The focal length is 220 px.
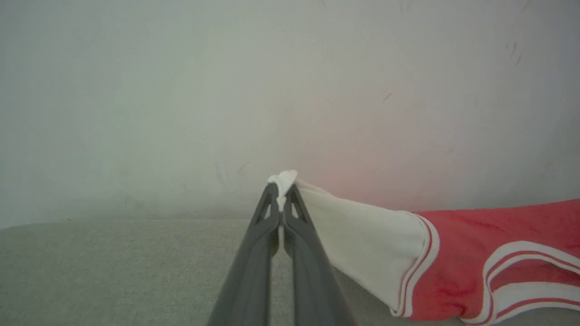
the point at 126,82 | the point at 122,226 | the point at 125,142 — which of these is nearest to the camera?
the point at 122,226

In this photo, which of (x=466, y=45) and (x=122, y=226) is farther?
(x=466, y=45)

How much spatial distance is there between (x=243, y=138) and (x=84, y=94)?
0.701ft

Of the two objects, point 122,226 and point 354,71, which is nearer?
point 122,226

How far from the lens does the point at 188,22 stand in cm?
24.5

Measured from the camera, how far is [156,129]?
1.033 feet

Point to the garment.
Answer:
[471, 258]

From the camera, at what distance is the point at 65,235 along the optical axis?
0.700 feet

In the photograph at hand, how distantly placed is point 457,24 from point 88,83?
18.58 inches

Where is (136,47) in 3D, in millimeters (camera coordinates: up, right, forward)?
(150, -182, 254)

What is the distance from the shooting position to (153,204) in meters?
0.395

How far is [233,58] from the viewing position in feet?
0.884

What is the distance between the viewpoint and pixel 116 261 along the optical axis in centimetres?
19.4

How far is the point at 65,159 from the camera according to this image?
33.2cm

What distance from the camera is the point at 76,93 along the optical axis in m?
0.278

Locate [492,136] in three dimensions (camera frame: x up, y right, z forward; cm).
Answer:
(6.2, 34.1, 36.0)

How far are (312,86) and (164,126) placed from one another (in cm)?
21.5

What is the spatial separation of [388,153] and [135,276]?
1.199 feet
